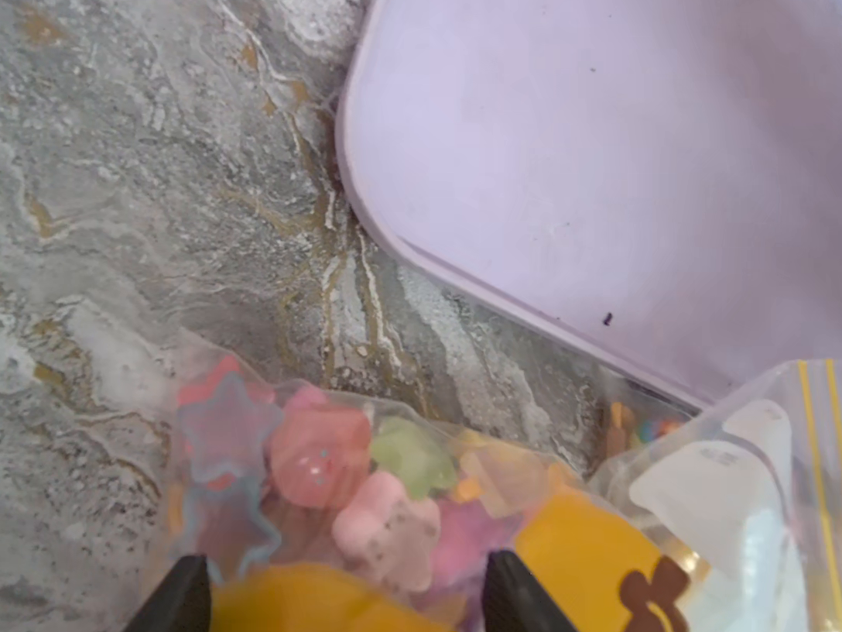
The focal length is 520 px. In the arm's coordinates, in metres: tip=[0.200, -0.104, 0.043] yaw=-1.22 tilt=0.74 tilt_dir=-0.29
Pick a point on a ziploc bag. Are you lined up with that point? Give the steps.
Ziploc bag: at (770, 456)
Where the gripper would land if lowered straight down: (278, 518)
Gap right in the image ≈ 0.111 m
Gap up in the image ≈ 0.012 m
Image right, in the arm's axes = (cos(yaw), sin(yaw)) = (cos(-1.22), sin(-1.22)) = (0.344, -0.939)
Image up, in the arm's axes = (-sin(yaw), cos(yaw)) = (0.939, 0.344)
Move = gap right × image right + gap up × image up = 0.111 × (0.344, -0.939) + 0.012 × (0.939, 0.344) = (0.049, -0.100) m
Target = tip + move = (0.200, -0.104) + (0.049, -0.100) = (0.249, -0.204) m
Length of the move = √(0.049² + (-0.100)²) = 0.111 m
Lined up (within 0.02 m)? 0.111 ≥ 0.02, so no
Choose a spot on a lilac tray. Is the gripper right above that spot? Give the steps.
Lilac tray: at (636, 137)
Where the gripper would land if lowered straight down: (278, 518)
Gap right in the image ≈ 0.143 m
Gap up in the image ≈ 0.113 m
Image right, in the arm's axes = (cos(yaw), sin(yaw)) = (cos(-1.22), sin(-1.22)) = (0.344, -0.939)
Image up, in the arm's axes = (-sin(yaw), cos(yaw)) = (0.939, 0.344)
Move = gap right × image right + gap up × image up = 0.143 × (0.344, -0.939) + 0.113 × (0.939, 0.344) = (0.155, -0.095) m
Target = tip + move = (0.200, -0.104) + (0.155, -0.095) = (0.355, -0.199) m
Length of the move = √(0.155² + (-0.095)²) = 0.182 m
Lined up (within 0.02 m)? 0.182 ≥ 0.02, so no
